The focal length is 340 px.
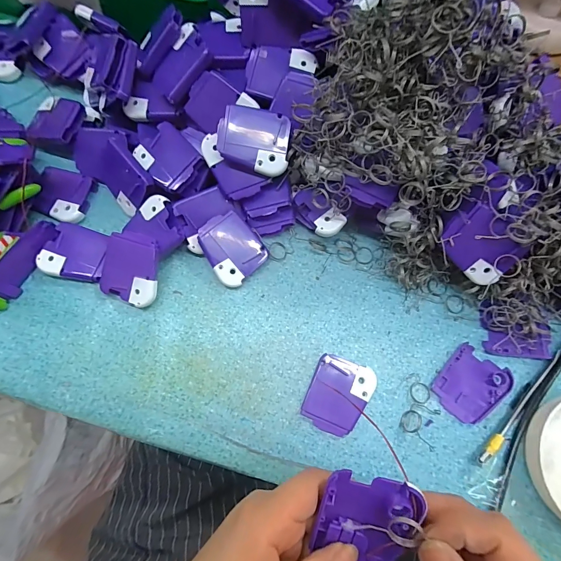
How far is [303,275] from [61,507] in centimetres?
62.9

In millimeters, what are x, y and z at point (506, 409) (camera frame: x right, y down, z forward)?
(194, 110, 280)

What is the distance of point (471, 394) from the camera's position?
0.285m

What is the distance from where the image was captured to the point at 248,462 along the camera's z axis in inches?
10.91

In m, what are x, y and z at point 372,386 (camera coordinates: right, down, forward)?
(0.081, 0.092, 0.289)

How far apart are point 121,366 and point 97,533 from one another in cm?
22.0

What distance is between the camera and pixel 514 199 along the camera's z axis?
27.3cm

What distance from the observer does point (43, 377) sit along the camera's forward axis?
0.982 ft

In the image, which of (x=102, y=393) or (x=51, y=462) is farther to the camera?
(x=51, y=462)

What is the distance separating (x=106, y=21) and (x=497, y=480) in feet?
1.843

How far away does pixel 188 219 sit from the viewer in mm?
316

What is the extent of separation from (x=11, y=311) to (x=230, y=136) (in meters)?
0.256

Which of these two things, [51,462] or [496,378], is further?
[51,462]

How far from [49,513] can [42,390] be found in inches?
17.61

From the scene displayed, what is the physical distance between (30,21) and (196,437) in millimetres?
448

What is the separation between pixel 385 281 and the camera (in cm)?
32.1

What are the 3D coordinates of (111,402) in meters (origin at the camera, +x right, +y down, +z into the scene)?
(-0.146, 0.106, 0.292)

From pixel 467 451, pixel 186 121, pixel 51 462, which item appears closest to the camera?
pixel 467 451

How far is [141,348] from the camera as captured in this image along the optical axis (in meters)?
0.305

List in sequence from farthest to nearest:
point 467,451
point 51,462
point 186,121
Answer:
1. point 51,462
2. point 186,121
3. point 467,451

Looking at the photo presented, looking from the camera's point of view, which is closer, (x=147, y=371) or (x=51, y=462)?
(x=147, y=371)

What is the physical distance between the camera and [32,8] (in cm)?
35.9

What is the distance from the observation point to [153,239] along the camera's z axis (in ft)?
1.001
